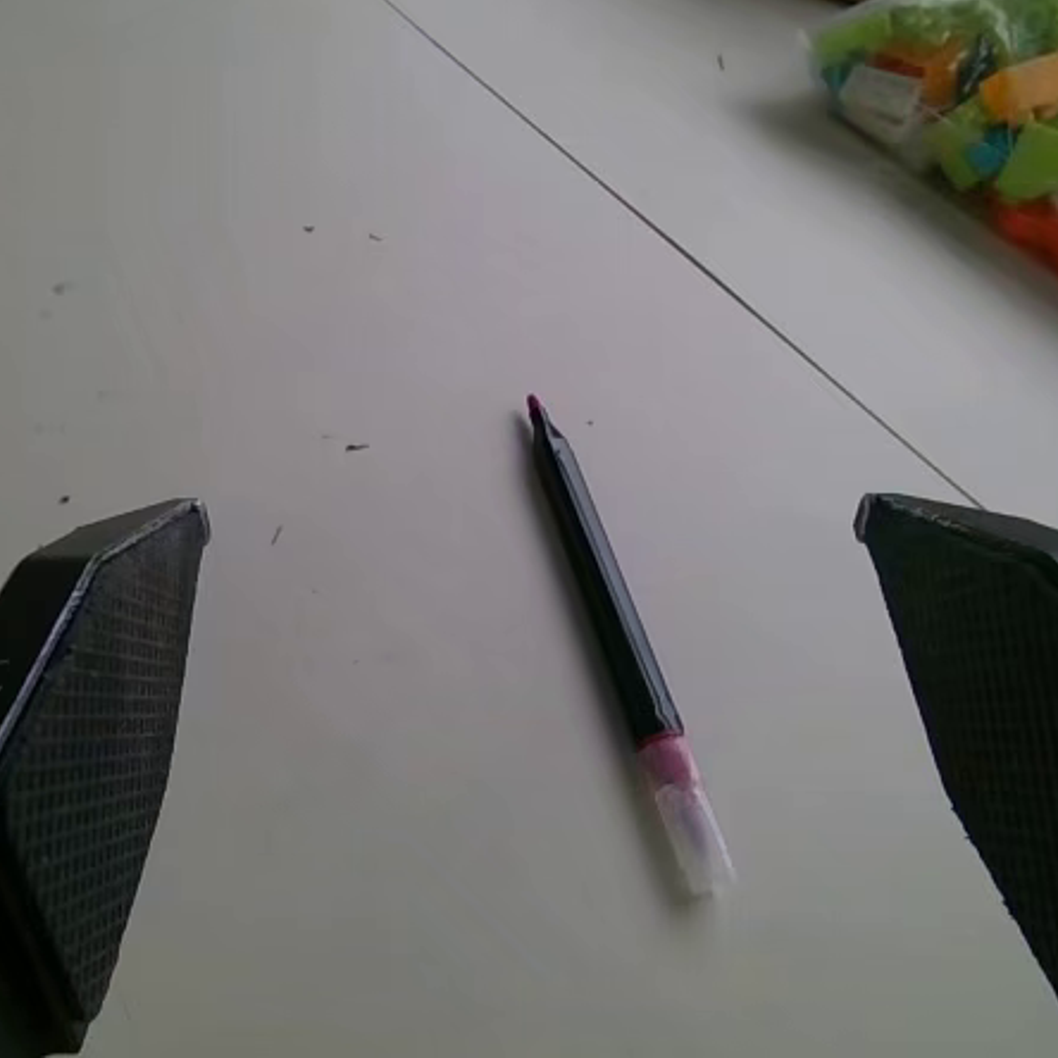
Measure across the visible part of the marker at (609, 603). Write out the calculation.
Real size ≈ 13.9 cm
Endpoints: (536, 396), (710, 891)
Apparent size = √((710 − 536)² + (891 − 396)²) = 525 px
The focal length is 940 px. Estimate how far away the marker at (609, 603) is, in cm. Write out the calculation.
Depth = focal length × real size / apparent size = 940 × 13.9 / 525 = 24.9 cm
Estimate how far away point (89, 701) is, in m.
0.071
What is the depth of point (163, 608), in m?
0.091
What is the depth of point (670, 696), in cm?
22.0
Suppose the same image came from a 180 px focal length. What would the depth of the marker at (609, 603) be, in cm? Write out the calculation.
Depth = focal length × real size / apparent size = 180 × 13.9 / 525 = 4.8 cm
